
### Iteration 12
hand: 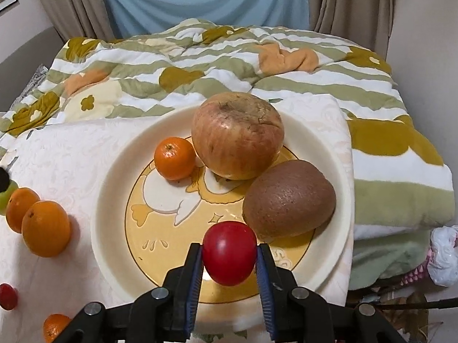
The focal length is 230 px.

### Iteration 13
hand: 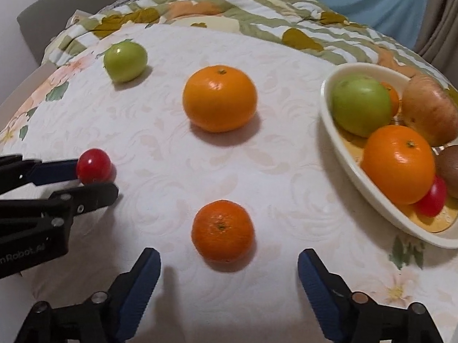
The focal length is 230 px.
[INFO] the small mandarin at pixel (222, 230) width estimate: 34 mm
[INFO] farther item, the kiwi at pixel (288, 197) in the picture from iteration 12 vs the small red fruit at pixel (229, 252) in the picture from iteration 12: The kiwi
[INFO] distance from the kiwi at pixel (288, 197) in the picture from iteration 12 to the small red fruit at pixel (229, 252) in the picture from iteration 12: 53 mm
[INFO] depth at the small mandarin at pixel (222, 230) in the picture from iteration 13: 113 mm
